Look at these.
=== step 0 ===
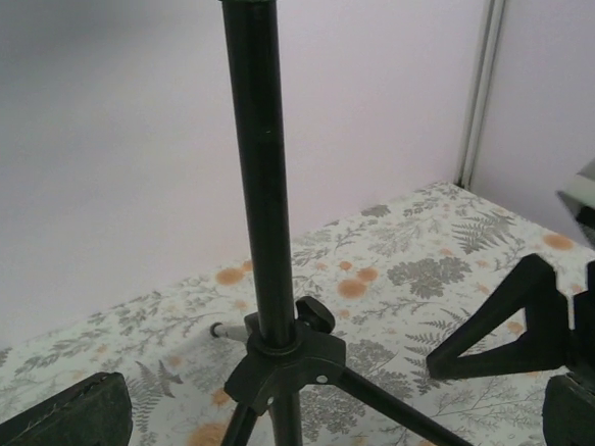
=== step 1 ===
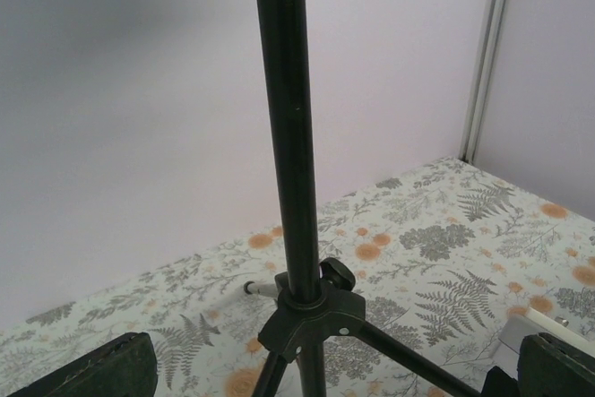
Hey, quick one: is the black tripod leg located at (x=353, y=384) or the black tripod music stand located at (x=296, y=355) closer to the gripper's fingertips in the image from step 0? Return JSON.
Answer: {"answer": "black tripod music stand"}
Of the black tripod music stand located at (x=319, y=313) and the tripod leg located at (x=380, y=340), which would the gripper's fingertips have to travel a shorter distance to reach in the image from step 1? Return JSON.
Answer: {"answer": "black tripod music stand"}
